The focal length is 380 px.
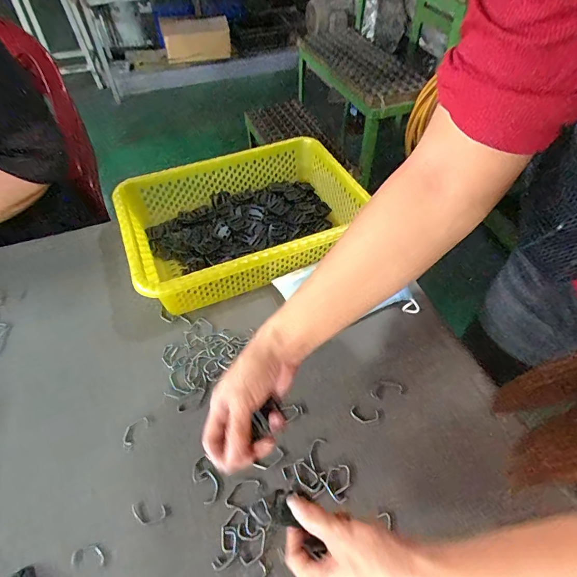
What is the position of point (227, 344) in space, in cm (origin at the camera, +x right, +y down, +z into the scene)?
(-8.1, 7.5, 50.9)

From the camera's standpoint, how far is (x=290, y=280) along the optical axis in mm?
549

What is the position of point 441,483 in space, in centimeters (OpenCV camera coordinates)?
(15.6, 20.0, 39.0)

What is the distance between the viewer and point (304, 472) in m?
0.408

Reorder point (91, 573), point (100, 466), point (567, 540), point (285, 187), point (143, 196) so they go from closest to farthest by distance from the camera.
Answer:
point (567, 540)
point (91, 573)
point (100, 466)
point (143, 196)
point (285, 187)

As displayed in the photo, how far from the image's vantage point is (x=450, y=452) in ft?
1.346

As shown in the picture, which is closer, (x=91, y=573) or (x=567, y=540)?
(x=567, y=540)

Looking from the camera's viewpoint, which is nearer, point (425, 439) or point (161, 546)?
point (161, 546)

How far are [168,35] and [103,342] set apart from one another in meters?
2.435

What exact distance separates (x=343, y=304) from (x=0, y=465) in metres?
0.407

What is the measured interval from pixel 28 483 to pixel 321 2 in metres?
2.441

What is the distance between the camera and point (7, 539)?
375 millimetres

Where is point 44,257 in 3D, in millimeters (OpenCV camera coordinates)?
(-383, -49, 602)

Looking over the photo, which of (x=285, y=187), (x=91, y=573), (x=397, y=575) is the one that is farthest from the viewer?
(x=285, y=187)

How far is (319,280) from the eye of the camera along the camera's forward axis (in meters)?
0.350

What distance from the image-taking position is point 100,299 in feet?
1.852

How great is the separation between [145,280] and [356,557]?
0.368 meters

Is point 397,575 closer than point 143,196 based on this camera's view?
Yes

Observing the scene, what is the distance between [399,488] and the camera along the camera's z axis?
0.395 meters

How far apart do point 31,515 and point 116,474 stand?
0.085 meters

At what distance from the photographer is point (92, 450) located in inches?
16.64

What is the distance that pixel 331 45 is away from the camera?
1809mm

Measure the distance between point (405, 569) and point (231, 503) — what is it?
7.78 inches
